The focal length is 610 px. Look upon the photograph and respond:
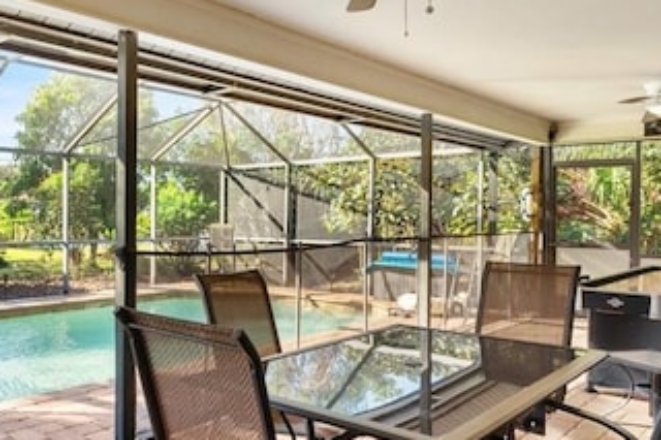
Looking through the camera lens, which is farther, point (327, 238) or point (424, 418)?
point (327, 238)

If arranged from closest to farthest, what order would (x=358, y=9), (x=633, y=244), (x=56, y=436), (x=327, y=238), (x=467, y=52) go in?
(x=358, y=9)
(x=56, y=436)
(x=467, y=52)
(x=633, y=244)
(x=327, y=238)

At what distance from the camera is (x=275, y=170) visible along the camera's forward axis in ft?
36.3

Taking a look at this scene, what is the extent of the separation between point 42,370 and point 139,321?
18.6 ft

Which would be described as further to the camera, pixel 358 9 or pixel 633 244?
pixel 633 244

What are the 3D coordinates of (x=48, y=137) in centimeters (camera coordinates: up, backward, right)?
(123, -845, -419)

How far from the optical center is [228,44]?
13.0ft

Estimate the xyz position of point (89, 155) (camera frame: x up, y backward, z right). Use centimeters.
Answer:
(101, -905, -378)

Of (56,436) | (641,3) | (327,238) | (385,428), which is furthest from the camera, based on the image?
(327,238)

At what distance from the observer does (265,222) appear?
11.3 meters

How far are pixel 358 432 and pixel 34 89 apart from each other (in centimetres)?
752

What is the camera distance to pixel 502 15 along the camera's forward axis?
14.2 ft

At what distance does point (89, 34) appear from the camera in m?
3.87

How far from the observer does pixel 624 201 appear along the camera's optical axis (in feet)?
31.0

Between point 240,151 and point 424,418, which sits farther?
point 240,151

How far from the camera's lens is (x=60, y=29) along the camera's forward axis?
3.74 metres

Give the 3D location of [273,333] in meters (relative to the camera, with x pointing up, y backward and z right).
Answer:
(-0.65, -3.49, -0.34)

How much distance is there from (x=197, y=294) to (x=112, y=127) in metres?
6.24

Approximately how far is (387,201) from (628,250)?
3563 millimetres

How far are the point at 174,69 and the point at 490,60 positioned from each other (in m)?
2.73

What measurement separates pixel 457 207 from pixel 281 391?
8.96 metres

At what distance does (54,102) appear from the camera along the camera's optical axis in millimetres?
8133

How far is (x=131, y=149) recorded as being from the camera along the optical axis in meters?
3.42
